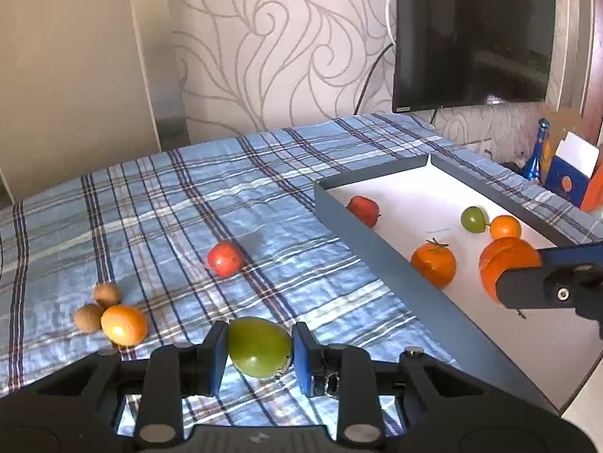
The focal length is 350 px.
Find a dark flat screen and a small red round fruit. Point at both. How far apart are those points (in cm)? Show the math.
Dark flat screen: pixel (472, 31), depth ≈ 63.5 cm
Small red round fruit: pixel (224, 258), depth ≈ 29.4 cm
Gap in the image plane ≈ 81.1 cm
Depth gap = 63.5 - 29.4 = 34.1 cm
Distance = √(gap in the image plane² + depth gap²) = √(81.1² + 34.1²) = 88.0 cm
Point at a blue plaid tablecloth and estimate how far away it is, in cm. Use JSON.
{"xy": [149, 217], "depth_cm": 39.3}
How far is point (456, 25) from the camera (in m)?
0.61
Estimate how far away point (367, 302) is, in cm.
26.8
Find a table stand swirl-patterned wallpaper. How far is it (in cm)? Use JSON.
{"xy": [275, 41], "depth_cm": 58.2}
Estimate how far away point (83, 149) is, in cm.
50.5
